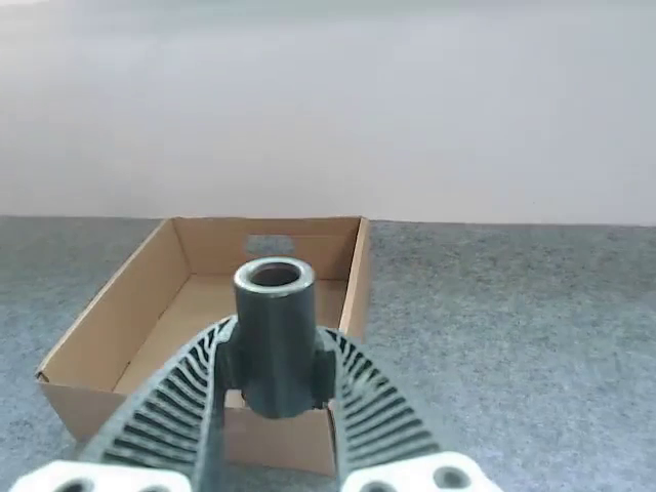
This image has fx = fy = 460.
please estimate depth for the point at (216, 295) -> 0.446 m
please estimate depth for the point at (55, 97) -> 0.520 m
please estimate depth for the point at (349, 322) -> 0.306 m
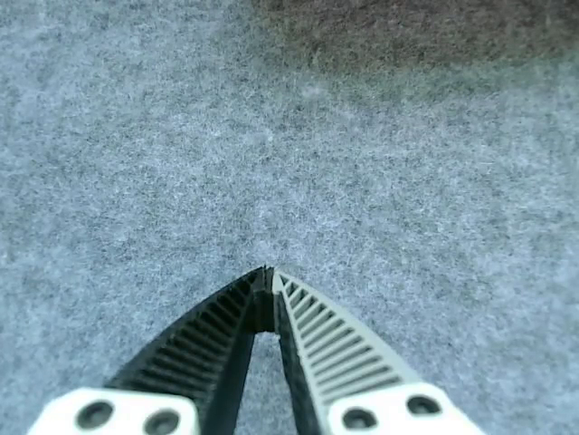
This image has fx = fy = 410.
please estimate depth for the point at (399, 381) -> 0.083 m
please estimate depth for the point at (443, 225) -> 0.139 m
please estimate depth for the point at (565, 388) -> 0.130 m
